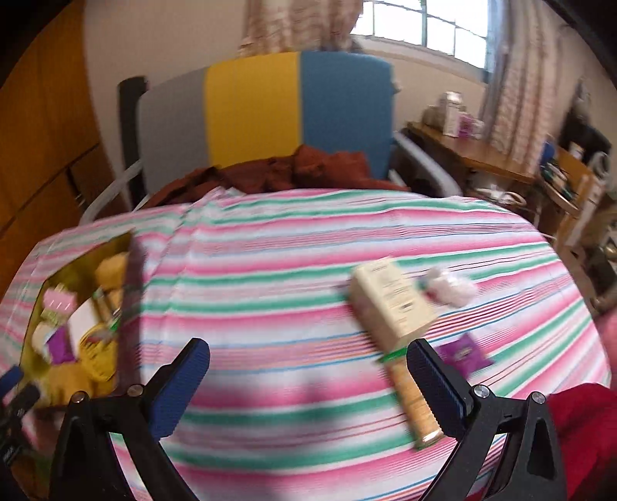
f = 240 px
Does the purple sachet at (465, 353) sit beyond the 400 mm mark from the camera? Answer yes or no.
no
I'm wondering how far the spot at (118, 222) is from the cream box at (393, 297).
602 mm
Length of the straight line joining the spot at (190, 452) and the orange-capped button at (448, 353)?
not in the image
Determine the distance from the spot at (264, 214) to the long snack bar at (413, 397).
356 mm
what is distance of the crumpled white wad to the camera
259 mm
